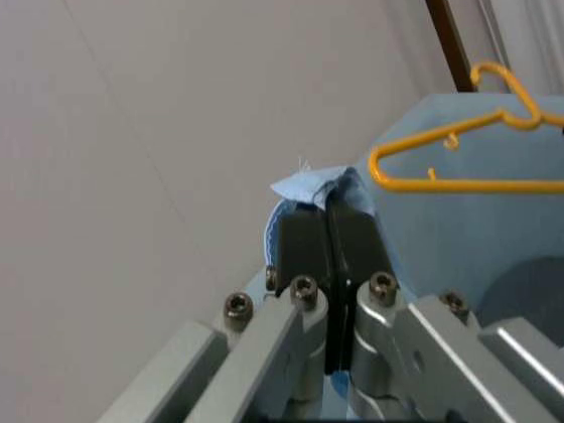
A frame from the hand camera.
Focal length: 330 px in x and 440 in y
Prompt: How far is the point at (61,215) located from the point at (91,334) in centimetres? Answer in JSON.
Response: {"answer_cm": 16.3}

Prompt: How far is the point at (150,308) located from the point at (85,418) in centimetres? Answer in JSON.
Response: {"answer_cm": 17.0}

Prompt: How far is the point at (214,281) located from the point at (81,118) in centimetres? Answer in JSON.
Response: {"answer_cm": 33.1}

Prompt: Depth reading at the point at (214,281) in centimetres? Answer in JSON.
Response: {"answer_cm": 68.0}

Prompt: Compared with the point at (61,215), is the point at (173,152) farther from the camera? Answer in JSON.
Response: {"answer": true}

